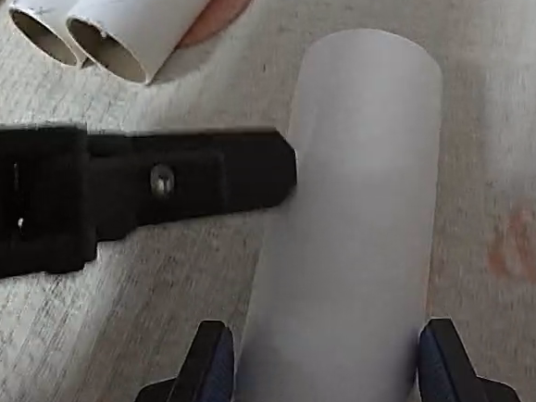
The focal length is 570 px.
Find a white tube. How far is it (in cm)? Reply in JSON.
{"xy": [334, 322], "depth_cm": 12.1}
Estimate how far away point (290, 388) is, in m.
0.115
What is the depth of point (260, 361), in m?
0.121
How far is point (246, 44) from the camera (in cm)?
21.6
